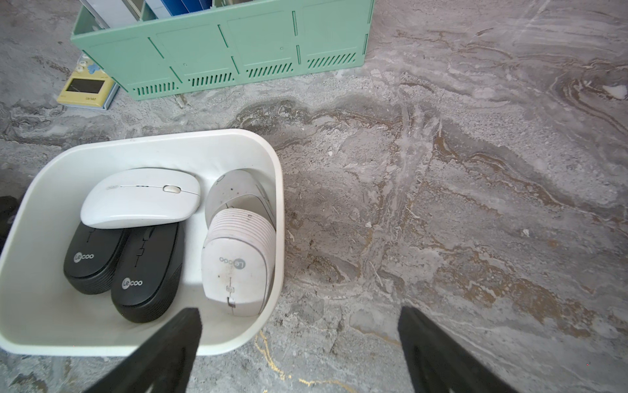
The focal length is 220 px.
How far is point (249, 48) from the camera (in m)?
0.260
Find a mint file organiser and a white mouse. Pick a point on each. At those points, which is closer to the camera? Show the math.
Mint file organiser: at (258, 40), depth ≈ 25.1 cm
White mouse: at (145, 197), depth ≈ 22.0 cm
Comparison: 22.0 < 25.1
Closer to the camera: white mouse
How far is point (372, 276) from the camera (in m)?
0.212
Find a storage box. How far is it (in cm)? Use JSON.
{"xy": [53, 320], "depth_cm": 19.5}
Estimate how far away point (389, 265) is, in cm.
21.3
